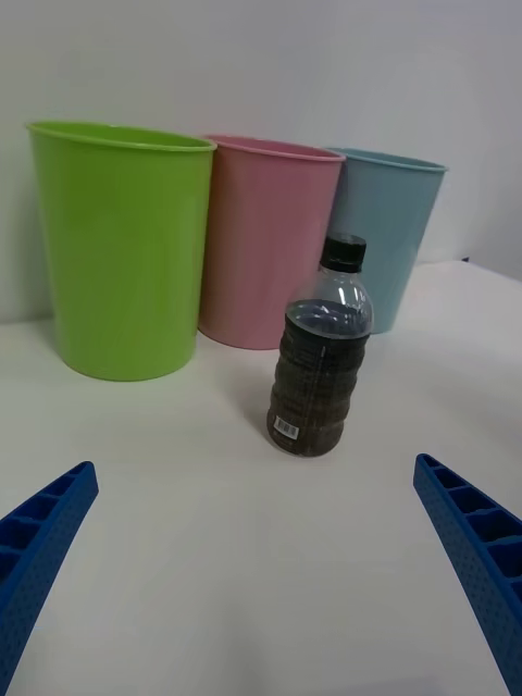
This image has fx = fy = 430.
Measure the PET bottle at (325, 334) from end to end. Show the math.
Real size ≈ 18.5 cm
Edge pixels: (290, 452), (354, 237)
Size in pixels = √((354 − 290)² + (452 − 237)²) = 224 px
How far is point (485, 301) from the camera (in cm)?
78.5
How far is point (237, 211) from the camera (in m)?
0.442
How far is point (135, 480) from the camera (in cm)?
32.7
